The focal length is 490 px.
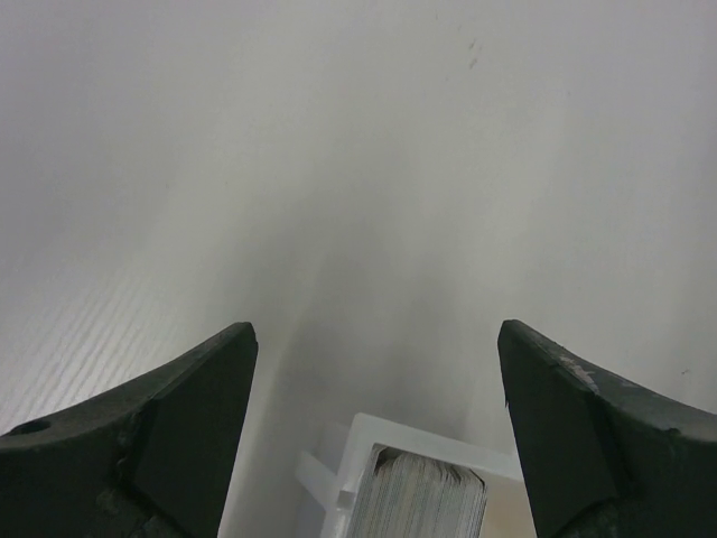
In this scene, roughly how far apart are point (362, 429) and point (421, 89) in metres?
0.236

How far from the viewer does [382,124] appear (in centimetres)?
32.0

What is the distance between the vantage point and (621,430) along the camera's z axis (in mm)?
71

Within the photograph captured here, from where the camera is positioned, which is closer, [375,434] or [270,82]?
[375,434]

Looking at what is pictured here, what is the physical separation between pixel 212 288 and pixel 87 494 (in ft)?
0.686

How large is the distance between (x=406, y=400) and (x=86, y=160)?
8.74 inches

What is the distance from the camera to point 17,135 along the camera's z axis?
252mm

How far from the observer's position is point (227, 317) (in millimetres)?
269

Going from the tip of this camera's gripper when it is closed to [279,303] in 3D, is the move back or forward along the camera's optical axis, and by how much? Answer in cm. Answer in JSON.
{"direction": "forward", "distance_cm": 13.1}

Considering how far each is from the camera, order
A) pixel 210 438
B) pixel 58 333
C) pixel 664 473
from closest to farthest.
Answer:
pixel 664 473, pixel 210 438, pixel 58 333

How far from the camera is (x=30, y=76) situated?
0.844ft

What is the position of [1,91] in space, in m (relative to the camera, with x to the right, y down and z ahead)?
(-0.180, -0.090, 0.252)

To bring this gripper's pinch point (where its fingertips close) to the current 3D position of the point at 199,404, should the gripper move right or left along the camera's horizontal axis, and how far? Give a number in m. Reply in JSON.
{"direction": "left", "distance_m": 0.039}

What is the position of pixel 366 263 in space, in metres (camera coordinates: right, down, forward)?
(0.006, -0.003, 0.300)

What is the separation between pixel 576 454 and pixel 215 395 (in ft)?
0.257

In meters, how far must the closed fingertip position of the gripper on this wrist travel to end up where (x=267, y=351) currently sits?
0.139

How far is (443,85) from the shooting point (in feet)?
1.118

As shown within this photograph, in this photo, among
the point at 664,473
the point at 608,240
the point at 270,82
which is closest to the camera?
the point at 664,473

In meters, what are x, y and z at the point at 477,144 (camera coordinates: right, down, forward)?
(0.086, -0.089, 0.342)

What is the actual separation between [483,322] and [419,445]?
0.126 m

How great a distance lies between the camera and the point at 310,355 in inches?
11.03

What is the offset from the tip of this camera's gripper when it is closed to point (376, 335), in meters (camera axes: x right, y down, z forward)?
(0.006, 0.022, 0.146)

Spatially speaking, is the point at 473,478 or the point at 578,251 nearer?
the point at 473,478

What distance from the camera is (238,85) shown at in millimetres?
293

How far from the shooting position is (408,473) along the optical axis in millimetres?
208

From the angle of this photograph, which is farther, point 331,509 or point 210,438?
point 331,509

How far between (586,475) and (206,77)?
283mm
